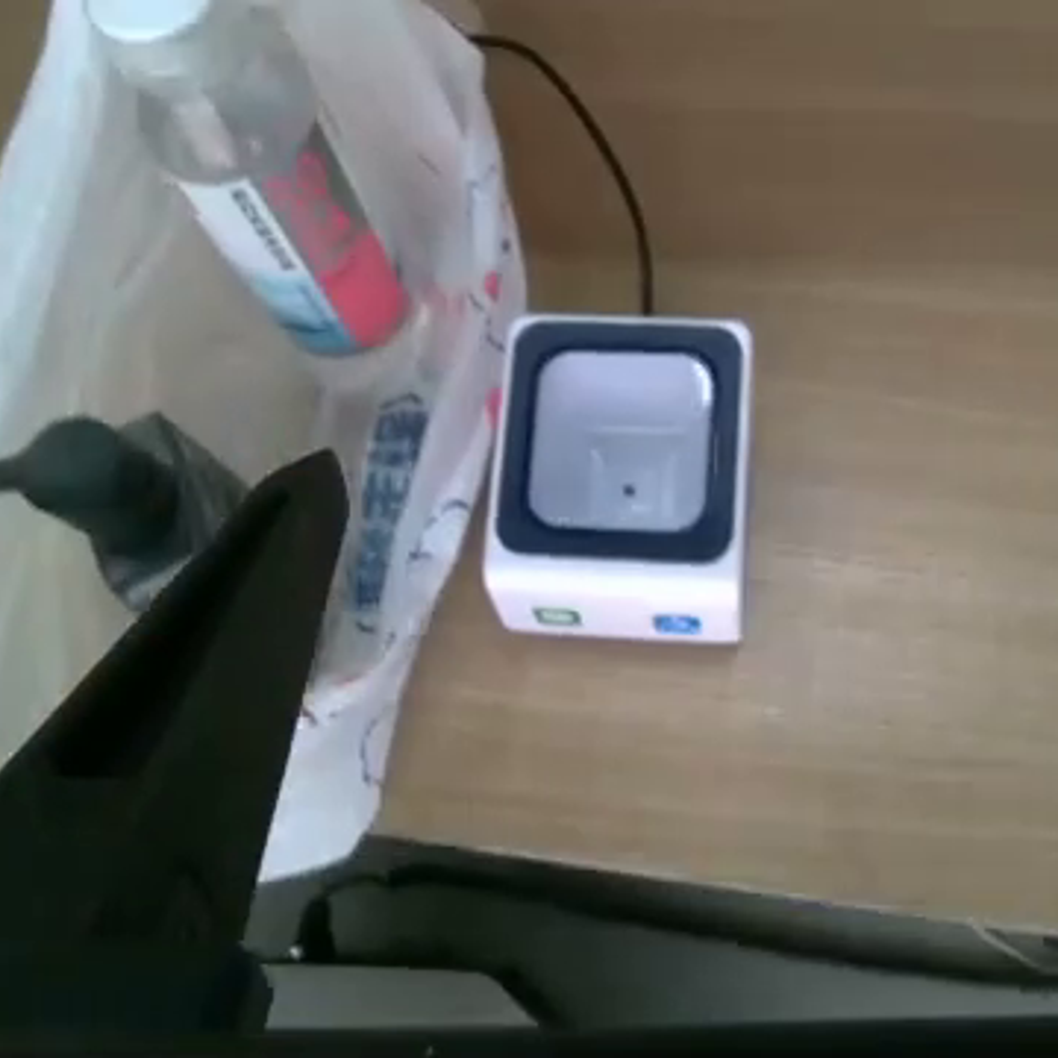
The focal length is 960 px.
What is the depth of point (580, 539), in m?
0.35
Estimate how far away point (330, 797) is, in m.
0.35
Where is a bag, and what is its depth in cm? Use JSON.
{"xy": [119, 354], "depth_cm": 41.4}
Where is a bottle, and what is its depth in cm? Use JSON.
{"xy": [204, 54], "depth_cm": 27.2}
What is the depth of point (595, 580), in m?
0.35
